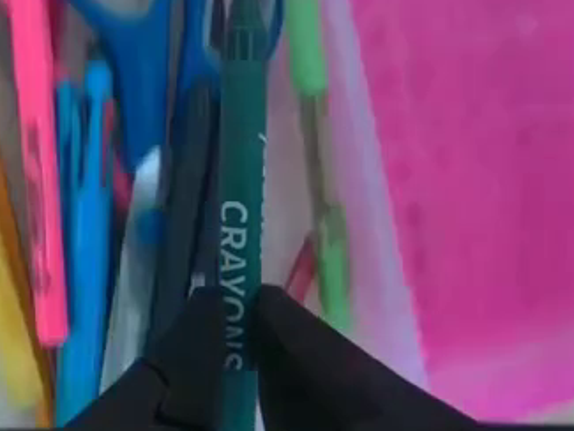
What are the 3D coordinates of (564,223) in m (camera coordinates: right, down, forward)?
(0.111, 0.003, 0.259)

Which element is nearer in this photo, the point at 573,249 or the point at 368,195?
the point at 368,195

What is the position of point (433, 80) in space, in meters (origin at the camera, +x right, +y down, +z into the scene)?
(0.054, -0.052, 0.233)

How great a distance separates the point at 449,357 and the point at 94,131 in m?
0.17

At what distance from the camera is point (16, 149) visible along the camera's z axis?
0.17m

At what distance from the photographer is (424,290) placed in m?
0.24

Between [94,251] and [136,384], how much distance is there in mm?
109

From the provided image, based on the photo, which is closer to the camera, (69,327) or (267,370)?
(267,370)

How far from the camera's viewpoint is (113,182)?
17.1cm

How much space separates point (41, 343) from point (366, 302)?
0.365 ft

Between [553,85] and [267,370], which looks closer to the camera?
[267,370]

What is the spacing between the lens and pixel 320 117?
19.4cm

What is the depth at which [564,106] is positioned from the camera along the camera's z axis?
0.26 m

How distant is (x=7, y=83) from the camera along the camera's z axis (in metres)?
0.17

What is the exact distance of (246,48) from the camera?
98 millimetres

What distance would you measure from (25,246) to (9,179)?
2.2 cm

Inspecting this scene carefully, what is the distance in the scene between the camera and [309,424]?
0.228ft

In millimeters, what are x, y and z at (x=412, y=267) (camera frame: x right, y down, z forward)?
(47, 20, 236)

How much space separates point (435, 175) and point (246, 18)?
151 mm

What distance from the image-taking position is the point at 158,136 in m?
0.17

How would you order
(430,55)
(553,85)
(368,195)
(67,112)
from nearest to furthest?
1. (67,112)
2. (368,195)
3. (430,55)
4. (553,85)

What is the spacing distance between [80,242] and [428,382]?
0.495 feet

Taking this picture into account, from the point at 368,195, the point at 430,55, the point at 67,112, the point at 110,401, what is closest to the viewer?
the point at 110,401
